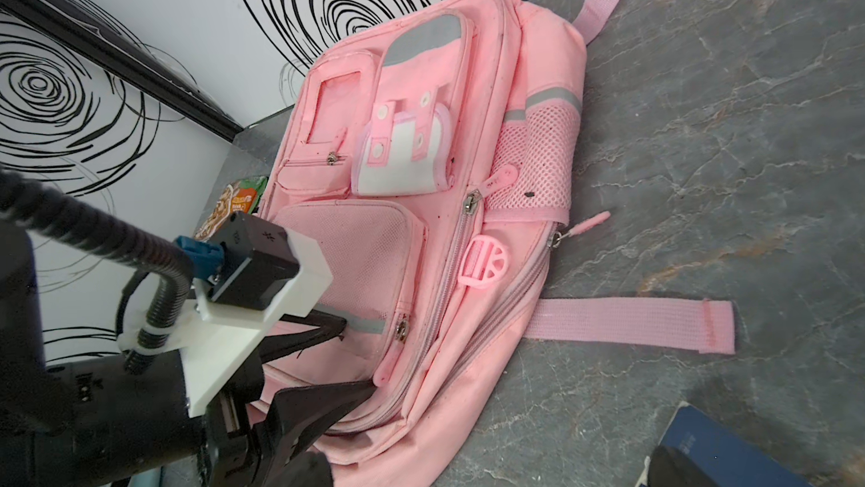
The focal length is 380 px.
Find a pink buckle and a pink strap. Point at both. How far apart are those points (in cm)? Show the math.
Pink buckle: pixel (486, 254), depth ≈ 24.7 cm
Pink strap: pixel (677, 323), depth ≈ 21.5 cm
Difference in the image plane ≈ 11.3 cm
Depth difference = 24.7 - 21.5 = 3.2 cm
Straight-line distance = sqrt(difference in the image plane^2 + depth difference^2) = sqrt(11.3^2 + 3.2^2) = 11.7 cm
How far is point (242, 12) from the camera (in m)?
0.555
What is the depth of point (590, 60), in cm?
32.2
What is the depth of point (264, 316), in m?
0.182
